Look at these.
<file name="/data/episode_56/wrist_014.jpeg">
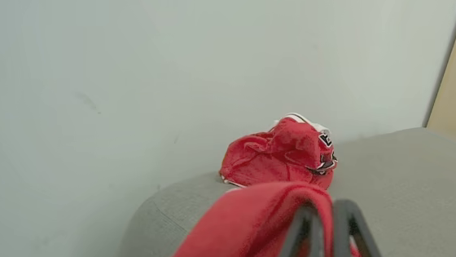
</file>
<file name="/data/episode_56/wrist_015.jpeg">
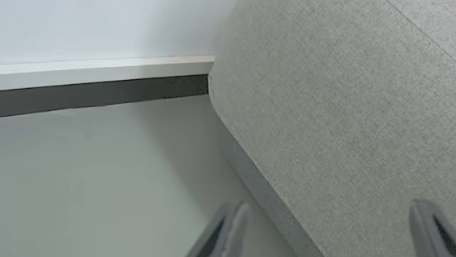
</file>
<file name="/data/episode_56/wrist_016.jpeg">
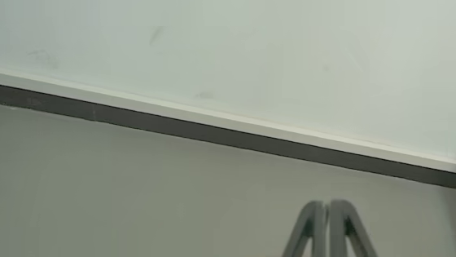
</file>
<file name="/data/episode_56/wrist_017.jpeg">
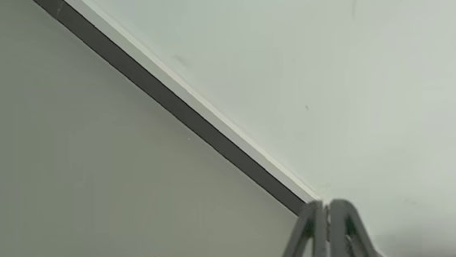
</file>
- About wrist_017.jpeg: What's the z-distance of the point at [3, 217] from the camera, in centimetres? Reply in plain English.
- Depth: 48.5 cm.
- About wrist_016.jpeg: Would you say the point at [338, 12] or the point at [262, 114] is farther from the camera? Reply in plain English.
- It would be the point at [262, 114].
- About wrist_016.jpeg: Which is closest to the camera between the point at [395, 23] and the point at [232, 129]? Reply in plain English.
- The point at [395, 23] is nearer the lens.
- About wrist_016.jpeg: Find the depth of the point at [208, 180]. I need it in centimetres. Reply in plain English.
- Roughly 67.9 cm from the viewpoint.
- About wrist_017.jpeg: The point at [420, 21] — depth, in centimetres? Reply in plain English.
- The depth is 51.4 cm.
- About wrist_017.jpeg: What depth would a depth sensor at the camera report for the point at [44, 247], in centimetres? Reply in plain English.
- Somewhere near 49.1 cm.
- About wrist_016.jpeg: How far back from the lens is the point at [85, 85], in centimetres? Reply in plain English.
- Maybe 71.7 cm.
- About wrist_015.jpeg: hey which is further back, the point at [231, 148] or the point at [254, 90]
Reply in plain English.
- The farther one is the point at [231, 148].
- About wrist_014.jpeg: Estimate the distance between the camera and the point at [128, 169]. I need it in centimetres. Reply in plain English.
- That's 73.6 cm.
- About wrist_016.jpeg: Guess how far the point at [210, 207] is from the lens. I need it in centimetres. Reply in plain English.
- 63.8 cm or so.
